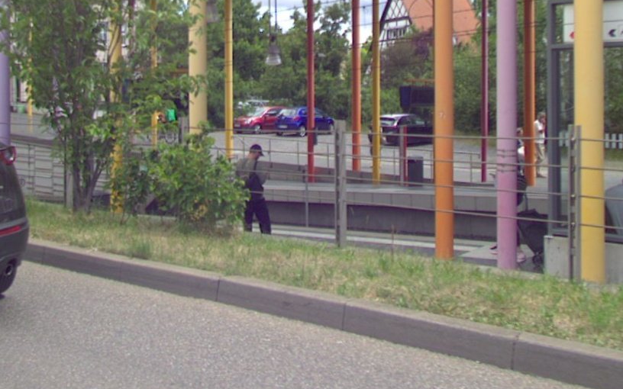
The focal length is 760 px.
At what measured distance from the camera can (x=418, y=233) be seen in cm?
2095

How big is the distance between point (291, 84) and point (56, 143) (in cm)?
4144

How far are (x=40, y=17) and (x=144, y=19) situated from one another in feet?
3.99

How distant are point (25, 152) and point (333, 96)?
42.1 meters

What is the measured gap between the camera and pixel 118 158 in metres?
8.60

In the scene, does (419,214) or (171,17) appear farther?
(419,214)

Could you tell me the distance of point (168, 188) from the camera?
22.5 ft

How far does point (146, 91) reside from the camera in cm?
783

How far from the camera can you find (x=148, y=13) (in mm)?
7841

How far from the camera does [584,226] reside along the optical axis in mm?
8145

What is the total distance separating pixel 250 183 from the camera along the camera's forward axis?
664cm

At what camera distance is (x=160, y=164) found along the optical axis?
7.30 meters

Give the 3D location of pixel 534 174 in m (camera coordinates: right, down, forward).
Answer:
(6.13, -0.60, 22.03)

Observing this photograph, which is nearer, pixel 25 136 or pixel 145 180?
pixel 25 136

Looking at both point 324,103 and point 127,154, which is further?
point 324,103

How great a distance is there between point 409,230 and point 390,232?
521 mm

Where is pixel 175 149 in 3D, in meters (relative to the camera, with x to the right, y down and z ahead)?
(-1.38, -0.43, 7.62)

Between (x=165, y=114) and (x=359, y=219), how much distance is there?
1566 centimetres

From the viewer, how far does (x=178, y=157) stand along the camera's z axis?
6770mm

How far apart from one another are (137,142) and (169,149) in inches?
25.1

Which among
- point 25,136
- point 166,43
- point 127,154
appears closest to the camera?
point 25,136

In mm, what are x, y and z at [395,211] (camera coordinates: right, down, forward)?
(2292, 425, 21863)

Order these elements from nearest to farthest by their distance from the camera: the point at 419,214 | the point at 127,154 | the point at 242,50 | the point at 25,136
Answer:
the point at 25,136, the point at 127,154, the point at 419,214, the point at 242,50
